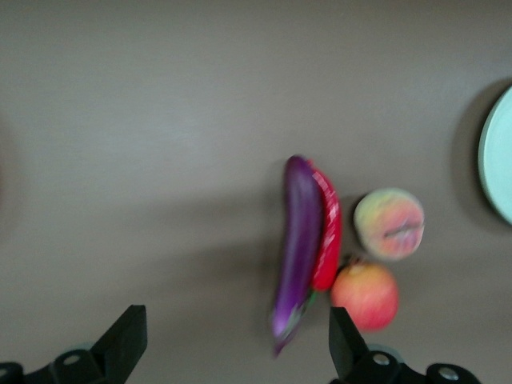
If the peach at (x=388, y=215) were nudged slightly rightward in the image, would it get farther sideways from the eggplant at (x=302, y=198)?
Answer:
yes
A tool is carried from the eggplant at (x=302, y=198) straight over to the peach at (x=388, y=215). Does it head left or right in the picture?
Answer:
right
